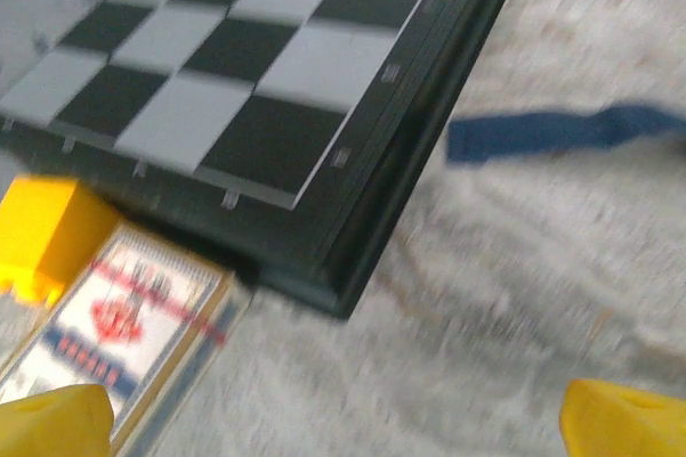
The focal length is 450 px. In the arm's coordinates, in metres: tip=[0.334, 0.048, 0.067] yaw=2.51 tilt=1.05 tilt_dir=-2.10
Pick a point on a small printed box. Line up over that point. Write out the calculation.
Small printed box: pixel (115, 331)
Where the gripper would land: (360, 448)
Error right in the image: about -0.080 m
Error up in the image: about 0.035 m
Image right, in the arm's axes = (cos(yaw), sin(yaw)) = (cos(2.51), sin(2.51)) = (-0.807, 0.590)
Image up, in the arm's axes = (-sin(yaw), cos(yaw)) = (-0.590, -0.807)
Move = error right * image right + error up * image up = -0.080 * (-0.807, 0.590) + 0.035 * (-0.590, -0.807) = (0.044, -0.075) m
New position = tip + move = (0.334, 0.048) + (0.044, -0.075) = (0.378, -0.027) m
Length of the move = sqrt(0.044^2 + (-0.075)^2) = 0.087 m
Lined up before the move (within 0.02 m)? 0.087 >= 0.02, so no
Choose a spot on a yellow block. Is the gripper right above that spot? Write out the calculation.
Yellow block: pixel (34, 234)
Where the gripper would land: (360, 448)
Error right in the image: about -0.113 m
Error up in the image: about 0.068 m
Image right, in the arm's axes = (cos(yaw), sin(yaw)) = (cos(2.51), sin(2.51)) = (-0.807, 0.590)
Image up, in the arm's axes = (-sin(yaw), cos(yaw)) = (-0.590, -0.807)
Move = error right * image right + error up * image up = -0.113 * (-0.807, 0.590) + 0.068 * (-0.590, -0.807) = (0.051, -0.122) m
New position = tip + move = (0.334, 0.048) + (0.051, -0.122) = (0.385, -0.074) m
Length of the move = sqrt(0.051^2 + (-0.122)^2) = 0.132 m
Lined up (within 0.02 m)? 0.132 >= 0.02, so no
